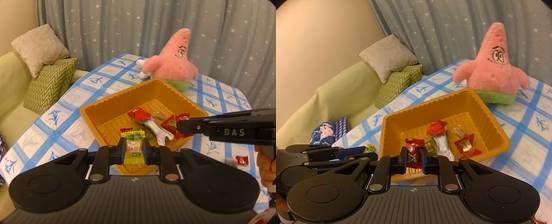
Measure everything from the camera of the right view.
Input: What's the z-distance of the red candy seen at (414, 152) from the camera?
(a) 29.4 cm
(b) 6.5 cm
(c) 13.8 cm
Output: (c)
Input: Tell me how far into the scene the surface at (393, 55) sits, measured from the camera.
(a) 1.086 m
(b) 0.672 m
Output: (a)
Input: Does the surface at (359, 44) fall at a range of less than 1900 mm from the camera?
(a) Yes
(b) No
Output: (a)
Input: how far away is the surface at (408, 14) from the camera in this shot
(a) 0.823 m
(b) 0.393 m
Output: (a)
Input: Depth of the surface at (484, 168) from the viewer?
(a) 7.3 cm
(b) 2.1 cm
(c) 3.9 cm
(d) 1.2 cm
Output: (a)
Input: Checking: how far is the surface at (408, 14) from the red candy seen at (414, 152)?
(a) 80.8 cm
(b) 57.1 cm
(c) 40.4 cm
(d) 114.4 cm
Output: (d)
